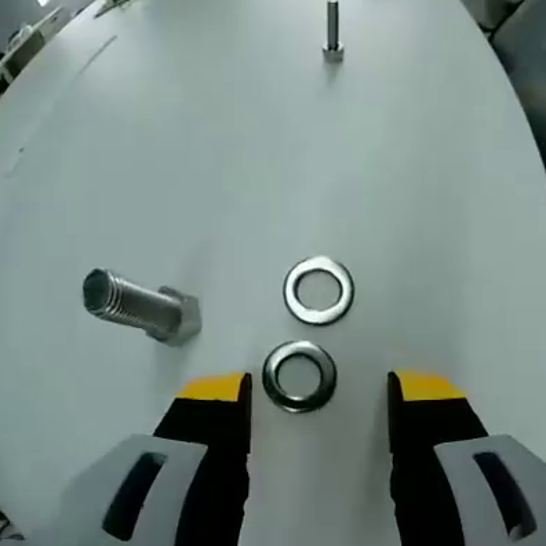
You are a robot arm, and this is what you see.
> How wide does the silver washer located at [316, 316] measure?
1: 0.036 m
2: 0.020 m
3: 0.064 m
1
> Along the viewing direction, how far away is the silver washer located at [316, 316]?
1: 0.274 m
2: 0.520 m
3: 0.144 m
3
